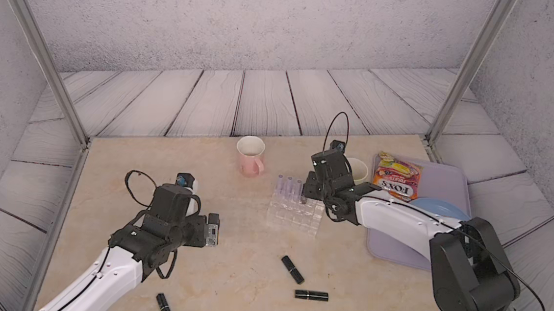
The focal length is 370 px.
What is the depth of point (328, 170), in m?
0.745
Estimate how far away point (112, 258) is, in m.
0.545
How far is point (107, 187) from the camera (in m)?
1.117
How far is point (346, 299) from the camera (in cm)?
88.9
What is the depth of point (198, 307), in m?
0.873
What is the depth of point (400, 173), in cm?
109.3
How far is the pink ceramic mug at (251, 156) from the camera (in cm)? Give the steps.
Real size ~ 12.8 cm
Edge pixels: (251, 134), (251, 178)
Size in the image = 178 - 134 = 44 px
Depth = focal length * real size / size in the image = 370 * 12.8 / 44 = 107.6 cm
